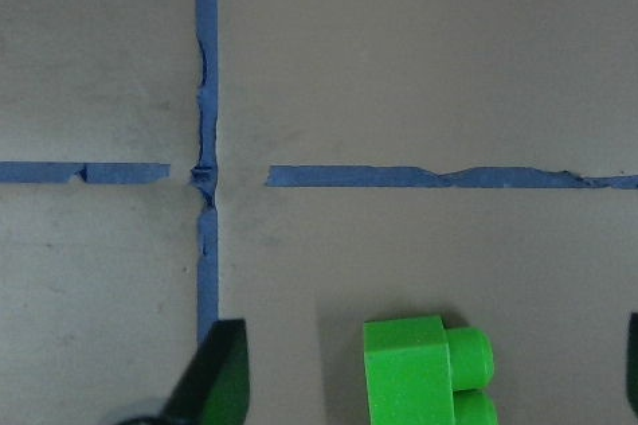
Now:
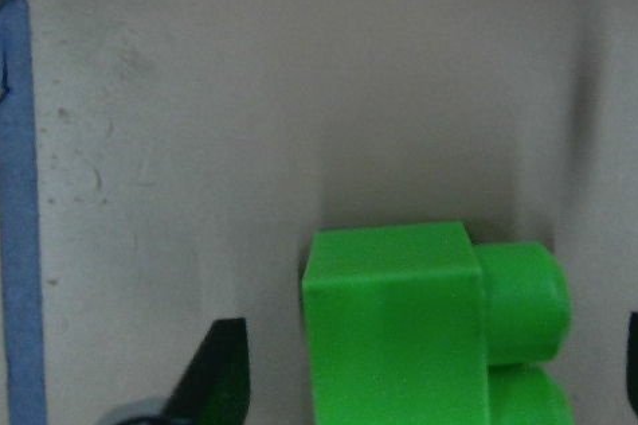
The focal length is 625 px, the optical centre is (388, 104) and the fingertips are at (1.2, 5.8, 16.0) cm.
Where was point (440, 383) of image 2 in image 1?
[430, 401]
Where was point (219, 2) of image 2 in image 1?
[314, 207]
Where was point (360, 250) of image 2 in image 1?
[388, 334]
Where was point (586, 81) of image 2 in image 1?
[500, 242]
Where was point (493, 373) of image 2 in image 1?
[456, 395]
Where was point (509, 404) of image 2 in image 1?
[466, 410]
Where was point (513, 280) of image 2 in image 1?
[465, 347]
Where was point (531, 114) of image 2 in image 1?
[474, 259]
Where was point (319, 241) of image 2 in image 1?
[366, 328]
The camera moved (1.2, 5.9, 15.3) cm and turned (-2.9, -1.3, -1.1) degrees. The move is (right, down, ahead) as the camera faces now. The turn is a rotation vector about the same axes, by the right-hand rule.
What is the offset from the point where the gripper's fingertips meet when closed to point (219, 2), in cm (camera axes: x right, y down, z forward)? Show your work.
Match in image 1: (314, 207)
Lens distortion: small
With the camera's turn undone = (314, 207) rotated by (2.9, 1.3, 1.1) degrees = (327, 173)
Shift in y = 173 - 2 = 171 px
Pixels from centre = 173 - 104 = 69 px
Depth = (focal length * move down - pixels from centre * move ahead) / shift = (625 * 5.9 - 69 * 15.3) / 171 = (3687.5 - 1055.7) / 171 = 2631.8 / 171 = 15.4 cm
Right of the camera = (x - centre x) * depth / focal length = (219 - 388) * 15.4 / 625 = -4.2 cm
Down from the camera = (y - centre y) * depth / focal length = (2 - 104) * 15.4 / 625 = -2.5 cm
From the fingertips = (right, down, depth) - fingertips = (-4.2, -2.5, 15.4) - (1.2, 5.8, 16.0) = (-5.4, -8.3, -0.6) cm
Would closing now pinch that exact spot? no
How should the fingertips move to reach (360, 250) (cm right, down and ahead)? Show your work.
Match in image 1: (388, 334)
Lens distortion: small
With the camera's turn undone = (388, 334) rotated by (2.9, 1.3, 1.1) degrees = (398, 299)
Shift in y = 299 - 250 = 49 px
Pixels from centre = 299 - 104 = 195 px
Depth = (focal length * move down - pixels from centre * move ahead) / shift = (625 * 5.9 - 195 * 15.3) / 49 = (3687.5 - 2983.5) / 49 = 704 / 49 = 14.4 cm
Right of the camera = (x - centre x) * depth / focal length = (360 - 388) * 14.4 / 625 = -0.6 cm
Down from the camera = (y - centre y) * depth / focal length = (250 - 104) * 14.4 / 625 = 3.4 cm
From the fingertips = (right, down, depth) - fingertips = (-0.6, 3.4, 14.4) - (1.2, 5.8, 16.0) = (-1.8, -2.4, -1.6) cm
Would closing now pinch that exact spot? no
